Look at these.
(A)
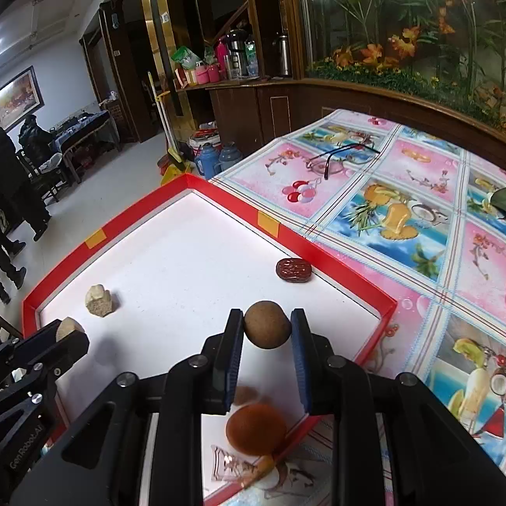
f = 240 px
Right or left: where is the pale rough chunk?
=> left
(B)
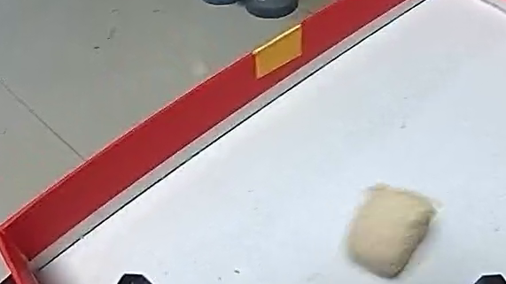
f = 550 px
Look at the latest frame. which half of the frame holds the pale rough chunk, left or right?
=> right
